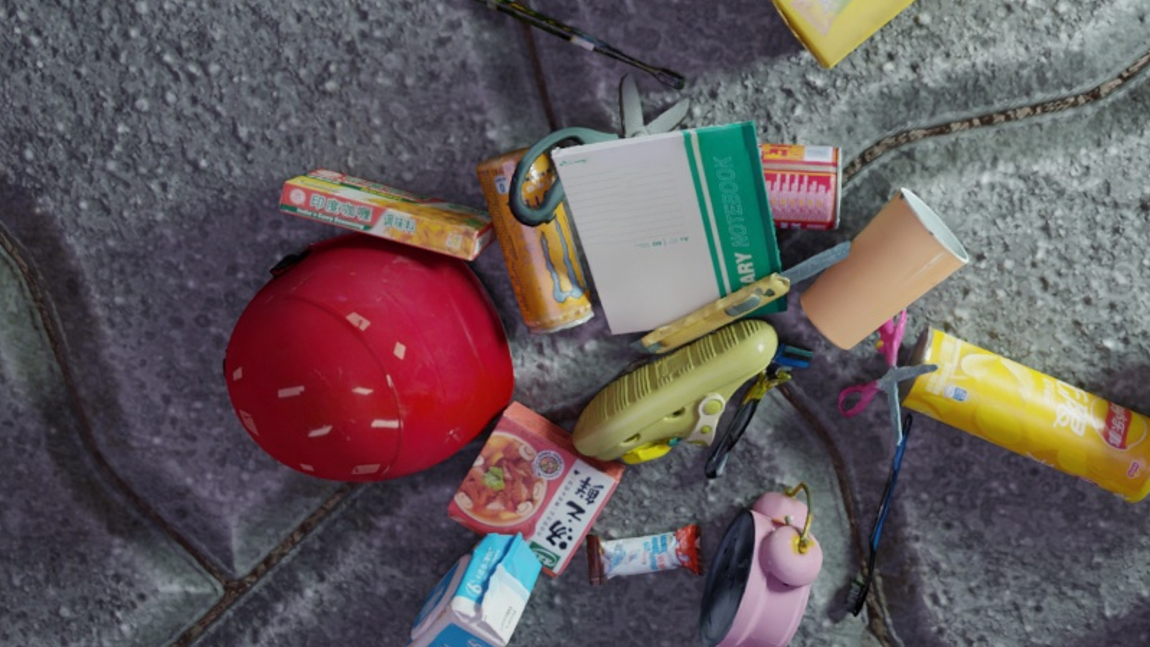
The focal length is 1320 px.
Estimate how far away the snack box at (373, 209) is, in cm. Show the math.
Edges: (283, 185), (491, 239)
True span parallel to the image plane ≈ 17.2 cm
Span in pixels = √((491 − 283)² + (239 − 185)²) = 215 px
Depth = focal length × true span ÷ span in pixels = 1320 × 17.2 ÷ 215 = 105.6 cm
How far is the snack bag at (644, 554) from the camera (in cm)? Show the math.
Edges: (587, 560), (699, 549)
True span parallel to the image plane ≈ 9.7 cm
Span in pixels = √((699 − 587)² + (560 − 549)²) = 113 px
Depth = focal length × true span ÷ span in pixels = 1320 × 9.7 ÷ 113 = 113.3 cm
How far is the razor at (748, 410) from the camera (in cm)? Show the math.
Edges: (809, 349), (705, 477)
True span parallel to the image plane ≈ 13.9 cm
Span in pixels = √((809 − 705)² + (477 − 349)²) = 165 px
Depth = focal length × true span ÷ span in pixels = 1320 × 13.9 ÷ 165 = 111.2 cm
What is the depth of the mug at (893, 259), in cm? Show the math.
Edges: (814, 327), (940, 217)
True span parallel to the image plane ≈ 13.3 cm
Span in pixels = √((940 − 814)² + (327 − 217)²) = 167 px
Depth = focal length × true span ÷ span in pixels = 1320 × 13.3 ÷ 167 = 105.1 cm
